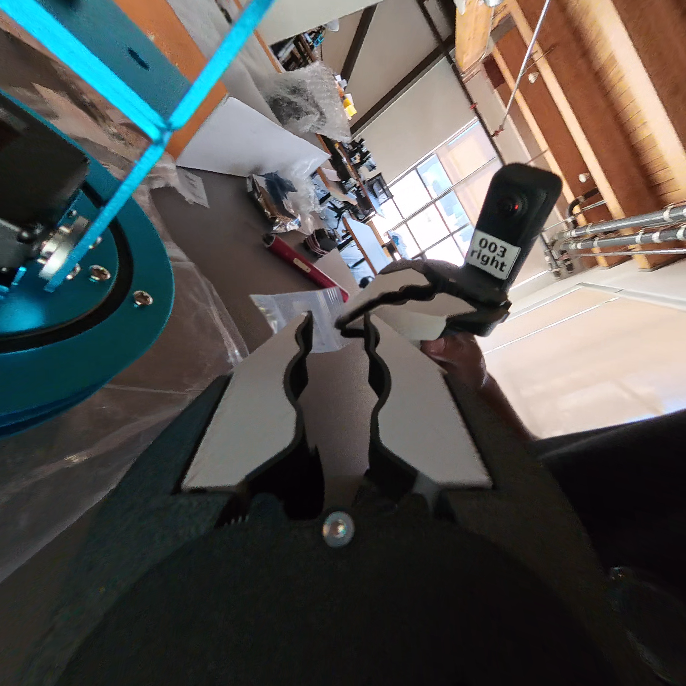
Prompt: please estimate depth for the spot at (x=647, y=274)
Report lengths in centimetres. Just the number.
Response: 342

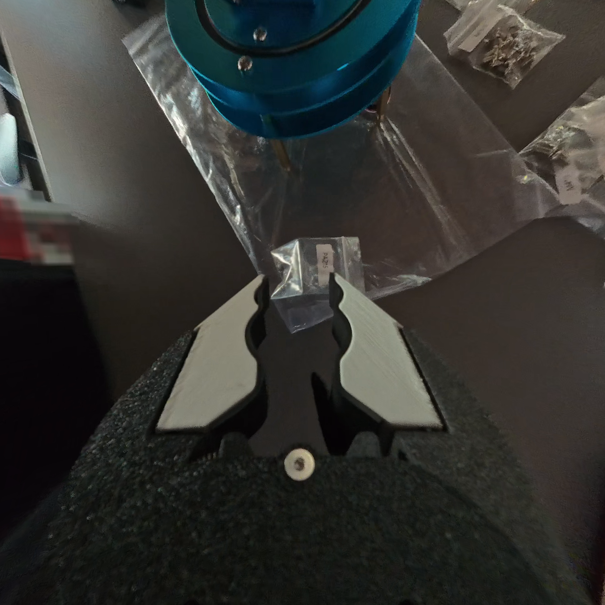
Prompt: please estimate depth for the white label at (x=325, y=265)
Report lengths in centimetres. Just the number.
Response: 15

